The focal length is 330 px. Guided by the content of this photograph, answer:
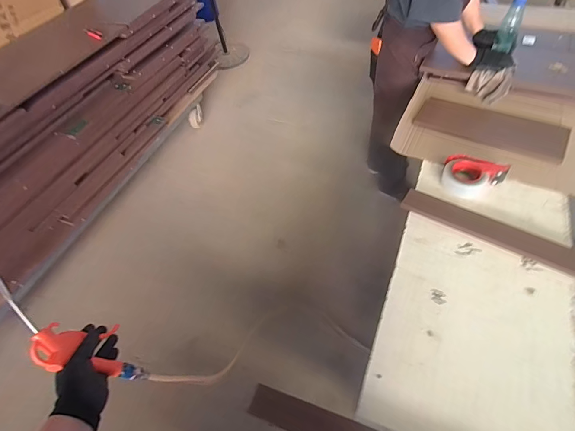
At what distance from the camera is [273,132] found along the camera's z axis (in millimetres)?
2298

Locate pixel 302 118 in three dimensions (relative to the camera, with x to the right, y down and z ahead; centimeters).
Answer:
(10.4, -68.0, 229.6)

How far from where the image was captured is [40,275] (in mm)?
1435

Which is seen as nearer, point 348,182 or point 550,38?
point 550,38

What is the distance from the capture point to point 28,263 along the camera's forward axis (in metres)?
1.378

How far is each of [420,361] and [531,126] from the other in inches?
36.21

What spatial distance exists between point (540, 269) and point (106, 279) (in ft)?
5.458

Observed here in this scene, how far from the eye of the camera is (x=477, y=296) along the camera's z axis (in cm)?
76.4

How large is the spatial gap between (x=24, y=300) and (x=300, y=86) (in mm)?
1954

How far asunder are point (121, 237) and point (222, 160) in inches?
30.21

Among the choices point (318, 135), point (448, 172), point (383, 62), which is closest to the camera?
point (448, 172)

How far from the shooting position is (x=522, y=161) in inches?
37.70

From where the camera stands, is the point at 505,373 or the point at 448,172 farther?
the point at 448,172

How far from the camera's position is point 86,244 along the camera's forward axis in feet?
5.333

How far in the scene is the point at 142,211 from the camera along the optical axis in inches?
72.01

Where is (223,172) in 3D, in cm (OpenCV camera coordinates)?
(-41.2, -27.9, 210.7)

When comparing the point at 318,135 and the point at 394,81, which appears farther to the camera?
the point at 318,135

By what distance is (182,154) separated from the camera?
2046 mm

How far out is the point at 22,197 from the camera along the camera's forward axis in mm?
1296

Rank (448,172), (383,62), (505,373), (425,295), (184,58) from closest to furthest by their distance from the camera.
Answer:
(505,373), (425,295), (448,172), (383,62), (184,58)

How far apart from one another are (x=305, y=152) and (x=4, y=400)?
1.961 metres

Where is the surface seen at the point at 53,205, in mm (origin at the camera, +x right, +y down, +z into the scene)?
(-1014, -44, 1426)

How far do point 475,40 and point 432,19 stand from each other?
0.276 m
